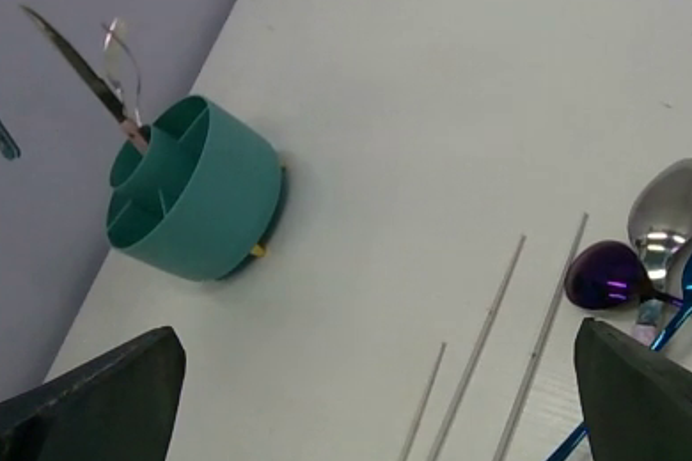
**Question:** Pick the item nearer the photo's left edge: the purple spoon located at <607, 275> or the caddy?
**Answer:** the caddy

**Question:** If you widened the canvas to add room next to the purple spoon located at <607, 275> on the side away from the caddy, which edge would you extend, right or left?
**Answer:** right

**Question:** Is a small leftward camera yaw a good way to centre the silver spoon located at <673, 199>?
**Answer:** no

**Question:** Of the purple spoon located at <607, 275> and the caddy, is the purple spoon located at <607, 275> the one that isn't nearer the camera?
**Answer:** no

**Question:** If the arm drove the camera straight at either of the caddy or the purple spoon located at <607, 275> at the same speed, which would leave less time to stop before impact?
**Answer:** the purple spoon

